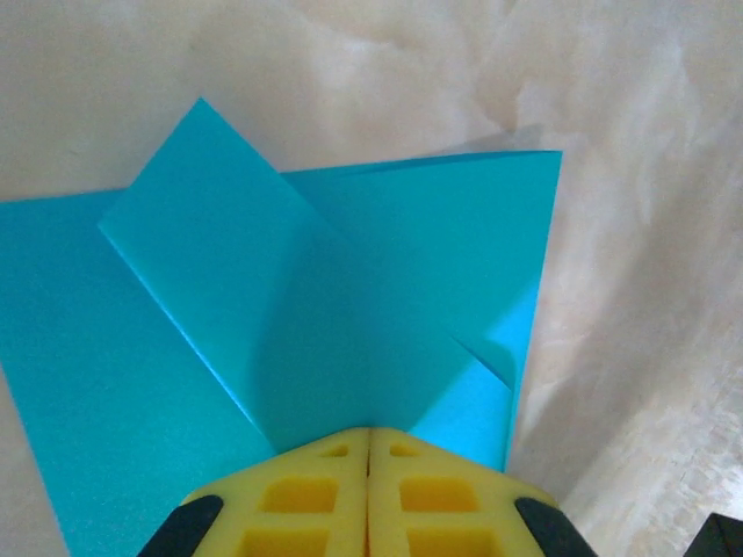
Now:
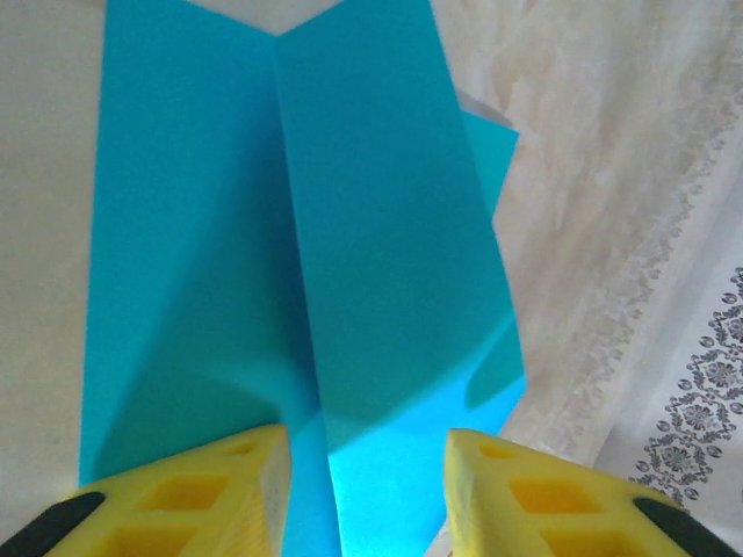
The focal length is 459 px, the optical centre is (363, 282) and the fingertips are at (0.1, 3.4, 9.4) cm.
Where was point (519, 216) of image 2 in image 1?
[578, 232]
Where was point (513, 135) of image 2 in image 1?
[553, 155]
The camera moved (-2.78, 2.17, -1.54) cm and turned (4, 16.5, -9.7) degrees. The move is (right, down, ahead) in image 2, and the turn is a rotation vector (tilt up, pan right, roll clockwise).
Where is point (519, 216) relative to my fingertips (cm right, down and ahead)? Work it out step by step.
Match in image 1: (578, 232)
Lens distortion: small
With the camera's turn undone = (578, 232) rotated by (-4, -16.5, 9.7) degrees = (435, 290)
Disparity in x = 435 - 519 = -84 px
Pixels from centre = 435 - 363 = 72 px
Depth = (focal length * move right - pixels from centre * move ahead) / disparity = (459 * (-2.78) - 72 * (-1.54)) / (-84) = (-1276.02 - (-110.88)) / (-84) = -1165.14 / (-84) = 13.9 cm
Right of the camera = (x - centre x) * depth / focal length = (519 - 363) * 13.9 / 459 = 4.7 cm
Down from the camera = (y - centre y) * depth / focal length = (216 - 282) * 13.9 / 459 = -2.0 cm
From the fingertips = (right, down, depth) - fingertips = (4.7, -2.0, 13.9) - (0.1, 3.4, 9.4) = (4.6, -5.4, 4.5) cm
Between the fingers? no
